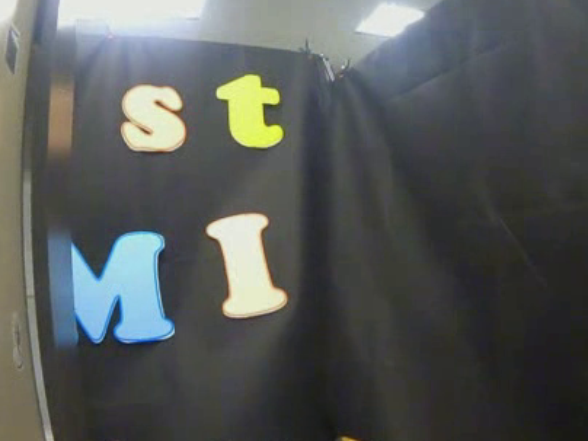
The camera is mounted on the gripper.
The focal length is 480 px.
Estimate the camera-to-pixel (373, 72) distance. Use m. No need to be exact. 1.3 m
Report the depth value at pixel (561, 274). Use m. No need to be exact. 0.7 m
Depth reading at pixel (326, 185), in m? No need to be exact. 1.4 m
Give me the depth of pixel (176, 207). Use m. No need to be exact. 1.2 m
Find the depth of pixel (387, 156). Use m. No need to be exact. 1.3 m
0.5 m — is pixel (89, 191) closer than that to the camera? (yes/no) no
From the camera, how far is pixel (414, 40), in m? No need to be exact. 1.1 m
